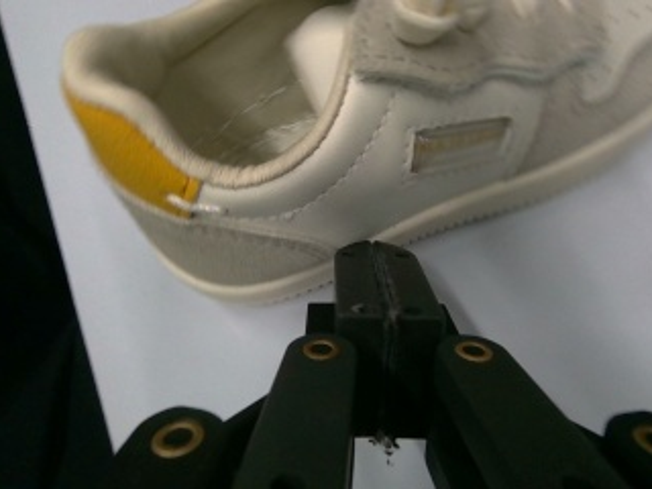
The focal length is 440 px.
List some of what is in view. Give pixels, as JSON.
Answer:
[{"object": "sneaker", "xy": [386, 133]}]

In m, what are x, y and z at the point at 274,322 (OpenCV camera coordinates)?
(-0.015, 0.022, 0.126)

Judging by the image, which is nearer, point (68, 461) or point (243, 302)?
point (243, 302)

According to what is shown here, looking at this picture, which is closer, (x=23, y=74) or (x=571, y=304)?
(x=571, y=304)

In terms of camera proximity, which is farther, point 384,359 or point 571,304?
point 571,304

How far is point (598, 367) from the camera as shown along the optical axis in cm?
11.2

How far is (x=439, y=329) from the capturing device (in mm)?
74

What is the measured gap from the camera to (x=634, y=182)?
12.5 cm

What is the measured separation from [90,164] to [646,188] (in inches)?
7.14

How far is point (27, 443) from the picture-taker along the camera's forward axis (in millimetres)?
203

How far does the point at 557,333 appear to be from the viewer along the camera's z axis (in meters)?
0.116

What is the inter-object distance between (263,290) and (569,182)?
9.3cm

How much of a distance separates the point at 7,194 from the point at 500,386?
29.1 cm

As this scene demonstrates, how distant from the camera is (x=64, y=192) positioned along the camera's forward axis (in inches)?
6.26

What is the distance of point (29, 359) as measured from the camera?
0.227 meters

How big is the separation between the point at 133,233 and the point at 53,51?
9.9cm

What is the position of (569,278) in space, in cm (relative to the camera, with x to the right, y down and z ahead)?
(6.6, 0.9, 12.0)

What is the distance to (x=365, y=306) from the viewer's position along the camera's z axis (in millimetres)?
78
